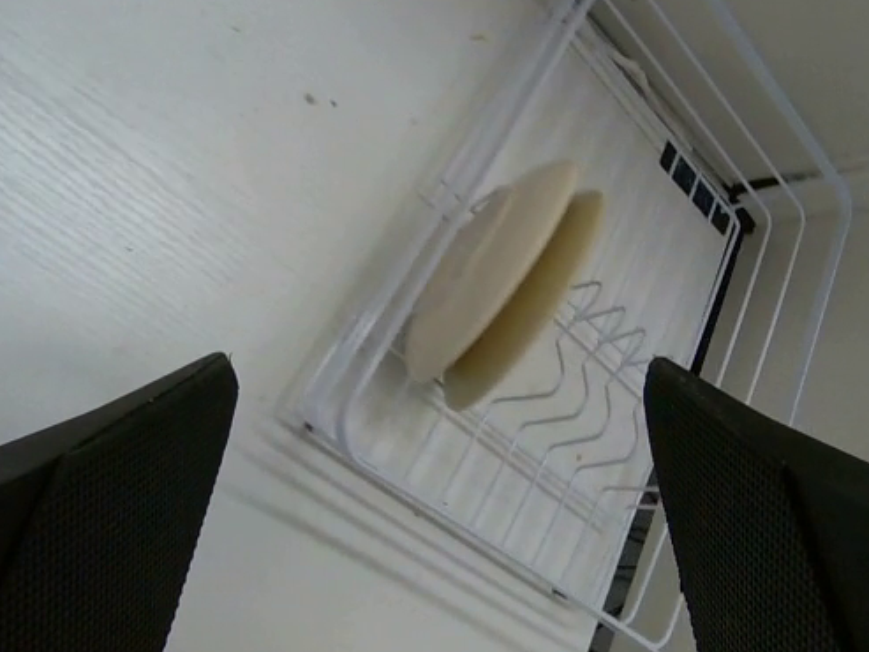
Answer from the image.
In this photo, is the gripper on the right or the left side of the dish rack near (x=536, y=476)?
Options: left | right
left
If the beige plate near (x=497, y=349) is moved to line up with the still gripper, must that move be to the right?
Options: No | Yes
No
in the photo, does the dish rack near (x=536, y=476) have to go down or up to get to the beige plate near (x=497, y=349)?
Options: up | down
up
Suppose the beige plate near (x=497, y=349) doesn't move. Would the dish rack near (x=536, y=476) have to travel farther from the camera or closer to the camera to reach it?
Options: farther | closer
closer
